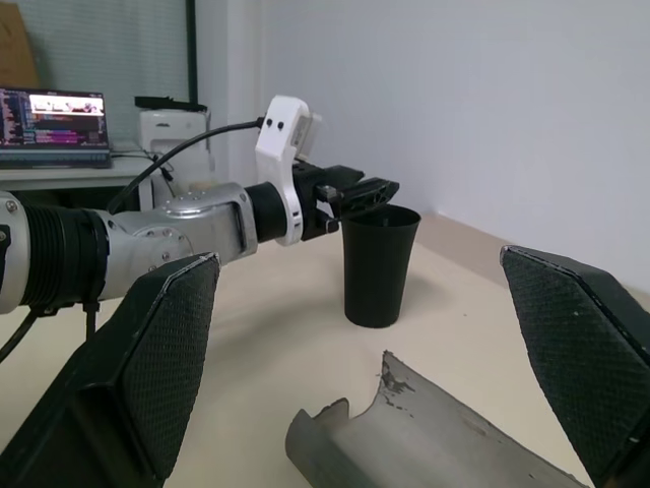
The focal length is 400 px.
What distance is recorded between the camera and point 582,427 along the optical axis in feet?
0.232

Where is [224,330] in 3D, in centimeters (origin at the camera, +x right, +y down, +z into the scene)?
(-9.3, 8.6, 38.9)

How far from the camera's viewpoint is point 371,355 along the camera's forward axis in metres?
0.371

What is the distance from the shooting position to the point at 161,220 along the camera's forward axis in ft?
0.868

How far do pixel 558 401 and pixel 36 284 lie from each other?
23.4 centimetres

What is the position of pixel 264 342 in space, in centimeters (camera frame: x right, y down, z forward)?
(-5.3, 9.4, 37.7)

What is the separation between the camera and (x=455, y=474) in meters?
0.254

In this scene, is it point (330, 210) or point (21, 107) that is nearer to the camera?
point (330, 210)

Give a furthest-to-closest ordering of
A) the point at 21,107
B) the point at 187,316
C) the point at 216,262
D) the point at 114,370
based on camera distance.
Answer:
the point at 21,107 → the point at 216,262 → the point at 187,316 → the point at 114,370

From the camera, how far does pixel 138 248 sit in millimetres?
243

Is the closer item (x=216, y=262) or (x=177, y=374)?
(x=177, y=374)

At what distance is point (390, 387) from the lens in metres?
0.298

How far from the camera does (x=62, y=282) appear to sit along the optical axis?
0.215m

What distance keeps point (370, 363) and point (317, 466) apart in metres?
0.135

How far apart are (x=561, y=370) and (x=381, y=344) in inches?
12.65

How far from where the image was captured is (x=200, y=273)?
0.089m

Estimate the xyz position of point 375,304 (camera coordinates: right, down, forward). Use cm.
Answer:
(5.5, 6.3, 40.5)

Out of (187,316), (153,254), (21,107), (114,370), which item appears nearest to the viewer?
(114,370)

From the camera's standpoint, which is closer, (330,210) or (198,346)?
(198,346)

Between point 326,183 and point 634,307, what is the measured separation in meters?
0.282

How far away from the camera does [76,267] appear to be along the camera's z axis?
21.9 cm

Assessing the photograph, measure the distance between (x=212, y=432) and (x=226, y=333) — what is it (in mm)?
120
